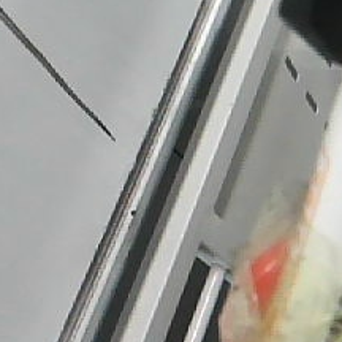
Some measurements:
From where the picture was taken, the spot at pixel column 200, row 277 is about 46 centimetres away.
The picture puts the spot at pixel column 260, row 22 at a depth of 47 centimetres.
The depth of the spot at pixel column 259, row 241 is 12 centimetres.
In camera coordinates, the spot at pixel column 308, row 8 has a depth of 10 centimetres.
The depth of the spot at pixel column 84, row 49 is 35 centimetres.
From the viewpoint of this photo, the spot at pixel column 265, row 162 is 51 centimetres away.
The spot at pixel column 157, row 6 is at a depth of 39 centimetres.
